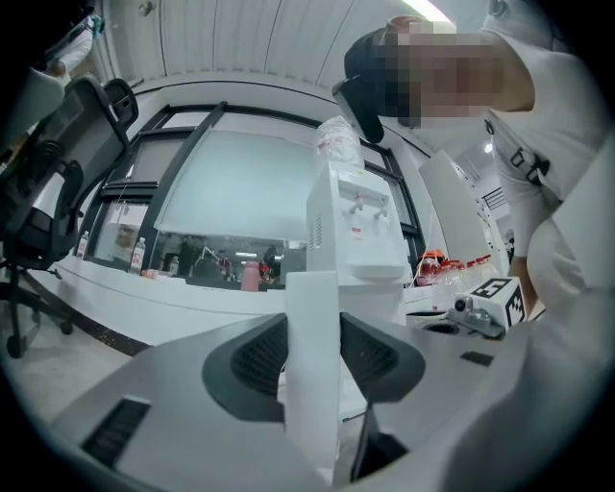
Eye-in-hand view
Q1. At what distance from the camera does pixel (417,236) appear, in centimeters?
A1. 152.5cm

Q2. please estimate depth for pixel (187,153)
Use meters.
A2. 0.960m

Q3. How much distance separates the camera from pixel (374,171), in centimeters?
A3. 166.5cm

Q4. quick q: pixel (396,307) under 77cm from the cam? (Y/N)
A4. Y

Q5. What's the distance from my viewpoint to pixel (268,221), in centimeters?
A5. 108.3cm

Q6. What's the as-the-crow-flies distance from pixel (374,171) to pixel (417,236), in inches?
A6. 38.8in

